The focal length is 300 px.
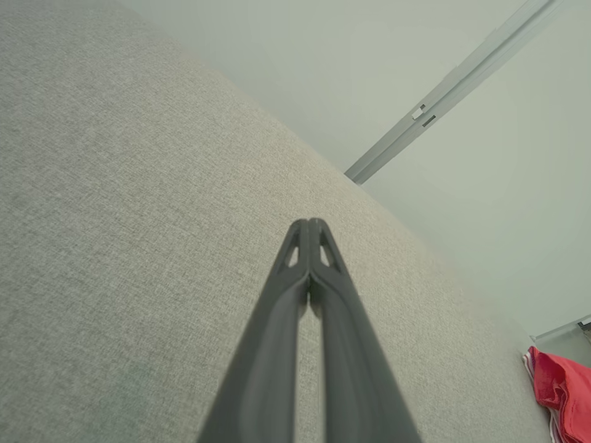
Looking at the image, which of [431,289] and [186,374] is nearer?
[186,374]

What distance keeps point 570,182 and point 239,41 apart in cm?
91.6

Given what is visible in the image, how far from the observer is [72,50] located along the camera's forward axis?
0.251m

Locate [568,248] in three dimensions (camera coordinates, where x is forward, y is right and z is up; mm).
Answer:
(877, 834, -85)

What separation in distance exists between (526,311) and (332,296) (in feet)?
4.309

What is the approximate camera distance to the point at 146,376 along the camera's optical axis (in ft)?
0.510

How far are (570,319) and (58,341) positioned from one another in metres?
1.460

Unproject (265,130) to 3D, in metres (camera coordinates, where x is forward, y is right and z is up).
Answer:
(0.378, -0.038, 0.116)

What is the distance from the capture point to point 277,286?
3.02 inches

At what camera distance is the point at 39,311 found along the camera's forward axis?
14.1 centimetres

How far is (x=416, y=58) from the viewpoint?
2.076ft

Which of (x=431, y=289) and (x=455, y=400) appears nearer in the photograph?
(x=455, y=400)

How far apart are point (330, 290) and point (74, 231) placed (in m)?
0.165

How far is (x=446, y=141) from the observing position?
0.744 m

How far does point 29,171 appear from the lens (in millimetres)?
170

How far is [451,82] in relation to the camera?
654mm

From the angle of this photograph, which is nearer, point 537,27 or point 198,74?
point 198,74

